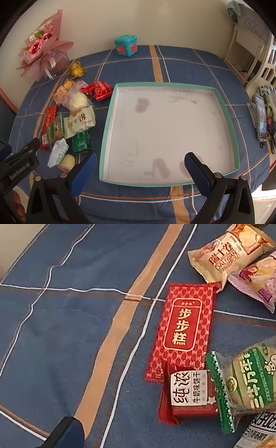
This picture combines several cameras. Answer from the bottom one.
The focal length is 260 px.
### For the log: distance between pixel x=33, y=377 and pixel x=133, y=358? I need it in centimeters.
~15.1 cm.

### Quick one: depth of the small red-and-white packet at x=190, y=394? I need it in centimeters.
~21.1 cm.

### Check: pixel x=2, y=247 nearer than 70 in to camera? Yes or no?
Yes.

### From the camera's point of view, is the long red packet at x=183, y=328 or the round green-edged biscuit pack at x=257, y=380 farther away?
The long red packet.

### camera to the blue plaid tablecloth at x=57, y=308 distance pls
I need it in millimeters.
~388 mm.

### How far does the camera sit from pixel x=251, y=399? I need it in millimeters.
~165 mm.

